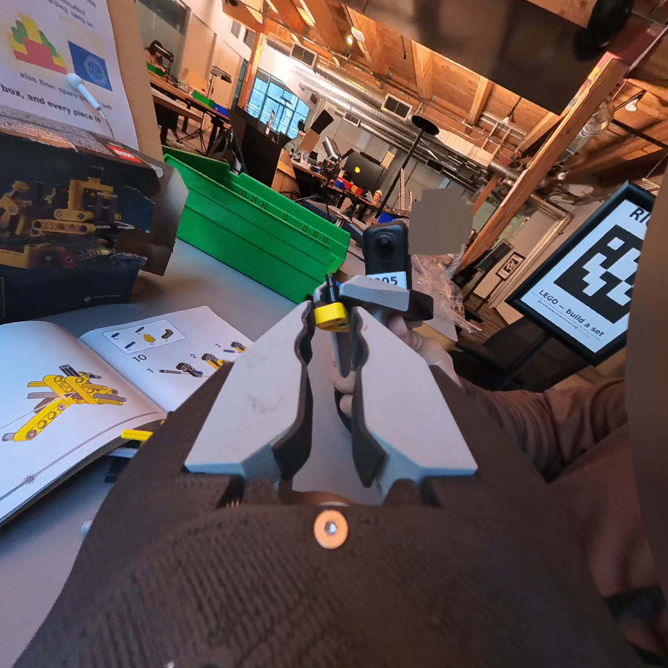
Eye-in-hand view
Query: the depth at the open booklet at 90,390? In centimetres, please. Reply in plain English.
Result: The range from the camera to the open booklet at 90,390 is 15.5 cm.
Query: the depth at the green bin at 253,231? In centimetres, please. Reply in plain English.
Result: The range from the camera to the green bin at 253,231 is 38.9 cm.
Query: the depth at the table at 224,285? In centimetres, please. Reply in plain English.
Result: The range from the camera to the table at 224,285 is 37.1 cm.
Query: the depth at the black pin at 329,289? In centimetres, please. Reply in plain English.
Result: The range from the camera to the black pin at 329,289 is 14.2 cm.
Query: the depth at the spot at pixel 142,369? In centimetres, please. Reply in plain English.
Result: The range from the camera to the spot at pixel 142,369 is 20.5 cm.
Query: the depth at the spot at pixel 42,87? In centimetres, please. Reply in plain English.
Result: The range from the camera to the spot at pixel 42,87 is 21.7 cm.
